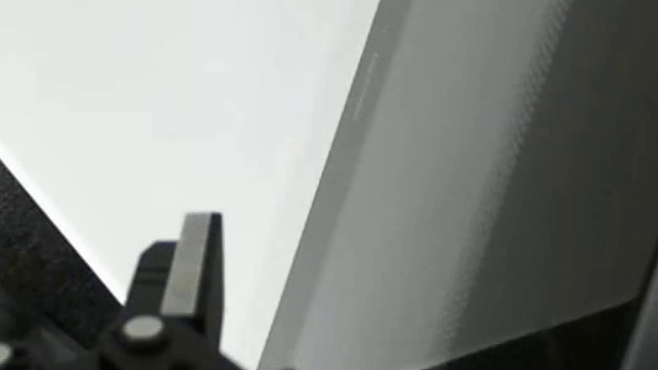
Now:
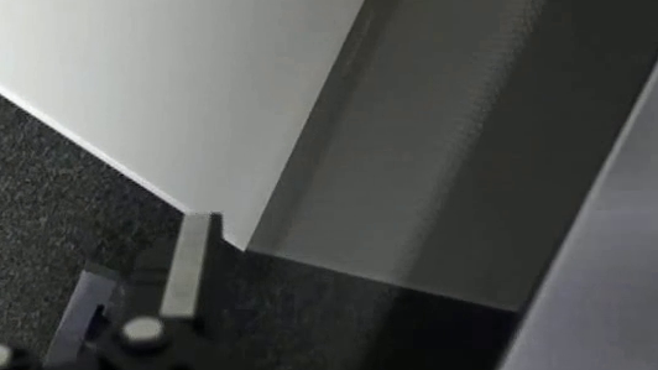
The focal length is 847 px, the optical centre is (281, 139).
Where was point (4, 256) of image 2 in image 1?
out of view
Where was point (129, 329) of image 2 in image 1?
on the gripper
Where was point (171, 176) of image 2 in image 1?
out of view
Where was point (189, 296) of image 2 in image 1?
on the gripper
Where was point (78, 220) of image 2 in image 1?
out of view
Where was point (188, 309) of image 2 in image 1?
on the gripper
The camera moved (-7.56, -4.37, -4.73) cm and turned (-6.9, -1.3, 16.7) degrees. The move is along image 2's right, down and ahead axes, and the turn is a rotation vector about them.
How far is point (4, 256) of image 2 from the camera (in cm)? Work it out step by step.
In image 1: out of view, so can't triangulate
Depth by eye ≈ 132.6 cm
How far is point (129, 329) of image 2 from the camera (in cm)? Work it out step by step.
In image 1: it moves with the camera, so can't triangulate
Depth by eye ≈ 11.4 cm
